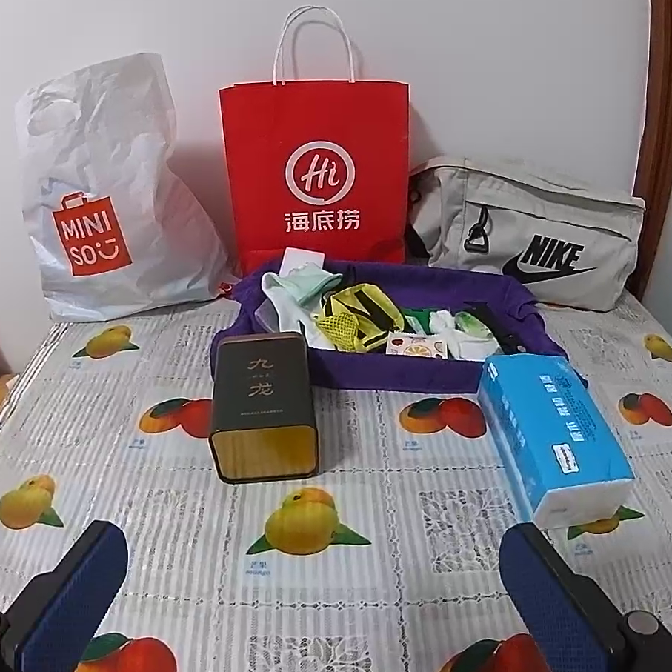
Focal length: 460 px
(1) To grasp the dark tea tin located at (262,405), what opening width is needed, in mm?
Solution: 76 mm
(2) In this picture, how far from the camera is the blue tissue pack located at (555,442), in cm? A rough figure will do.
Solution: It's about 31 cm away.
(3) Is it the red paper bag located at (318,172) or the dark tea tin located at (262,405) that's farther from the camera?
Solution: The red paper bag sits farther back.
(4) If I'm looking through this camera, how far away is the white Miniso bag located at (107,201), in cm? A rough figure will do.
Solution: Its depth is about 43 cm.
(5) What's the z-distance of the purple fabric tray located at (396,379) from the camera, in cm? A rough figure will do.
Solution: I'd say 44 cm.
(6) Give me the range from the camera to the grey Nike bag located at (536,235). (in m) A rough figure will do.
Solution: Around 0.52 m.
